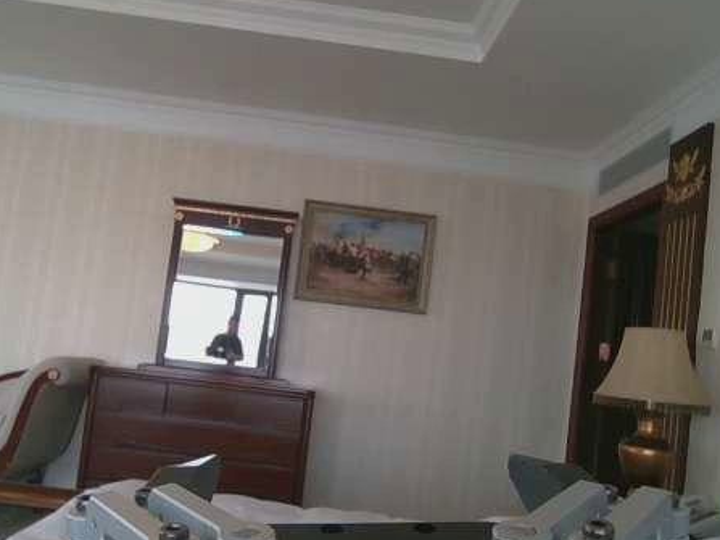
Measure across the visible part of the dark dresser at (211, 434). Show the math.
True span ~ 111.1 cm
Edges: (86, 424), (306, 442)
Apparent span = sqrt((306 - 86)**2 + (442 - 424)**2) = 221 px
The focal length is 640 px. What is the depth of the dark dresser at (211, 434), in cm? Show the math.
Depth = focal length * true span / apparent span = 640 * 111.1 / 221 = 321.7 cm
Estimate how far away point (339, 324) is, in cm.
374.0
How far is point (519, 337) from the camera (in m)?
3.791
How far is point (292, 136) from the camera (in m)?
3.789
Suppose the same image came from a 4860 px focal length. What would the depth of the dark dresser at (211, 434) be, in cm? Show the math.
Depth = focal length * true span / apparent span = 4860 * 111.1 / 221 = 2443.2 cm
